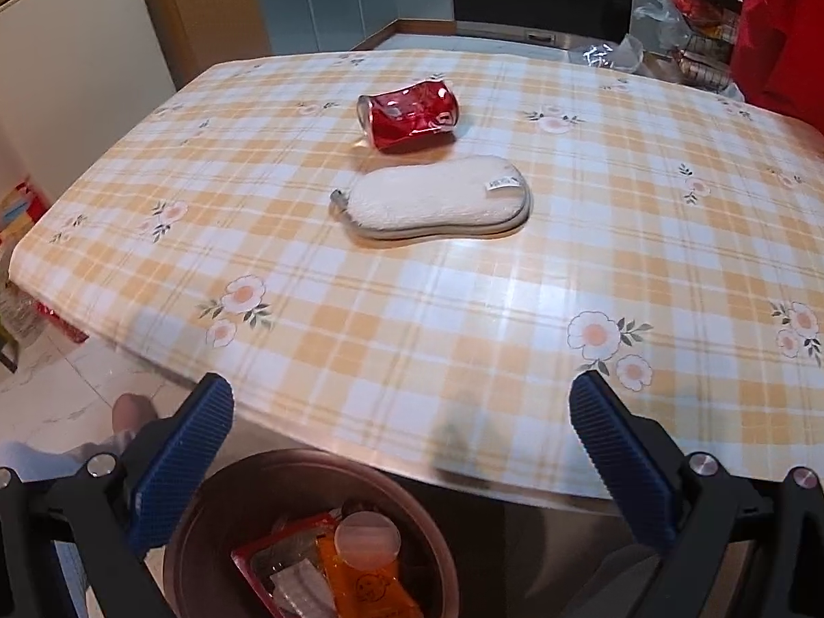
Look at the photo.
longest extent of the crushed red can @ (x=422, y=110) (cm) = 10
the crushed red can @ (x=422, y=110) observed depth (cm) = 41
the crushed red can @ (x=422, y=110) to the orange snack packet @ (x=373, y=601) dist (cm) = 49
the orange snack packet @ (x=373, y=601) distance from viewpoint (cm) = 31
